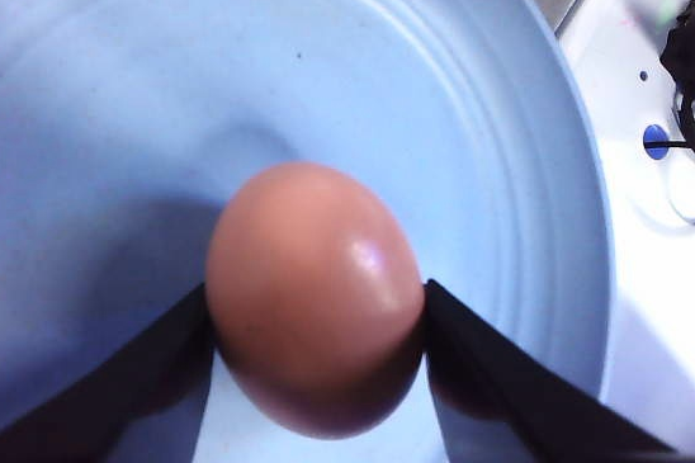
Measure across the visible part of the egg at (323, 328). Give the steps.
Real size: about 7.3 cm
Opposite edges: (279, 165), (353, 434)
Size in pixels = sqrt((353 - 279)^2 + (434 - 165)^2) = 279 px
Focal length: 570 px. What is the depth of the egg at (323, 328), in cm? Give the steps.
Distance = focal length * real size / size in pixels = 570 * 7.3 / 279 = 14.9 cm
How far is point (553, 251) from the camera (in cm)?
18.0
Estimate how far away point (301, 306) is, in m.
0.139
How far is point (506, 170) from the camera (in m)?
0.182
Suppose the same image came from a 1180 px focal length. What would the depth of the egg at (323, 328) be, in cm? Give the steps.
Distance = focal length * real size / size in pixels = 1180 * 7.3 / 279 = 30.9 cm
